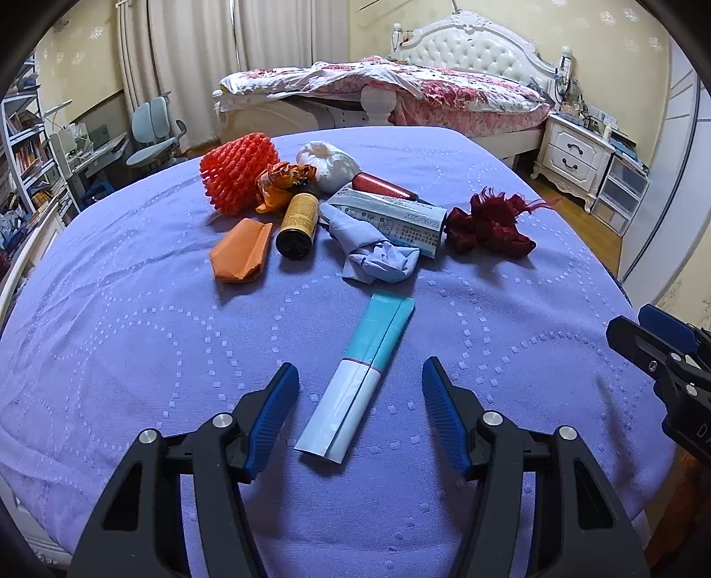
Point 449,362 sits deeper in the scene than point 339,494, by 3.6 cm.
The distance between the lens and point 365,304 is 14.8 cm.
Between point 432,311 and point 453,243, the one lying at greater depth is point 453,243.
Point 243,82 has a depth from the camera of 112.8 cm.
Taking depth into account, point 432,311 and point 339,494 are 10.2 cm apart.
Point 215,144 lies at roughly 214.4 cm from the camera.
